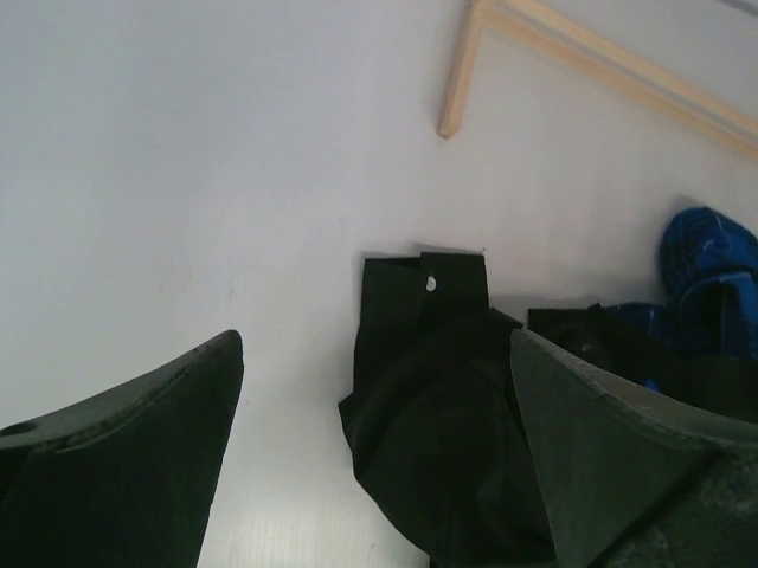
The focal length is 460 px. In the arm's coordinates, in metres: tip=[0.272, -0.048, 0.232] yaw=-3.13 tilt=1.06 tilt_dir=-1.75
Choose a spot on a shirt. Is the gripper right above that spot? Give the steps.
Shirt: at (707, 262)
Where the gripper would land: (287, 349)
Offset right in the image ≈ 0.388 m
Offset up in the image ≈ 0.080 m
Image right, in the arm's axes = (cos(yaw), sin(yaw)) = (cos(-3.13), sin(-3.13)) = (-1.000, -0.012)
Image up, in the arm's axes = (-sin(yaw), cos(yaw)) = (0.012, -1.000)
Move = offset right × image right + offset up × image up = 0.388 × (-1.000, -0.012) + 0.080 × (0.012, -1.000) = (-0.387, -0.085) m
New position = tip + move = (0.272, -0.048) + (-0.387, -0.085) = (-0.115, -0.133) m
Length of the move = √((-0.387)² + (-0.085)²) = 0.396 m
Lined up (within 0.02 m)? 0.396 ≥ 0.02, so no
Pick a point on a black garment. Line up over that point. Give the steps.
Black garment: at (438, 439)
Where the gripper would land: (287, 349)
Offset right in the image ≈ 0.084 m
Offset up in the image ≈ -0.058 m
Image right, in the arm's axes = (cos(yaw), sin(yaw)) = (cos(-3.13), sin(-3.13)) = (-1.000, -0.012)
Image up, in the arm's axes = (-sin(yaw), cos(yaw)) = (0.012, -1.000)
Move = offset right × image right + offset up × image up = 0.084 × (-1.000, -0.012) + (-0.058) × (0.012, -1.000) = (-0.085, 0.057) m
New position = tip + move = (0.272, -0.048) + (-0.085, 0.057) = (0.187, 0.009) m
Length of the move = √((-0.085)² + 0.057²) = 0.102 m
Lined up before moving (within 0.02 m)? 0.102 ≥ 0.02, so no
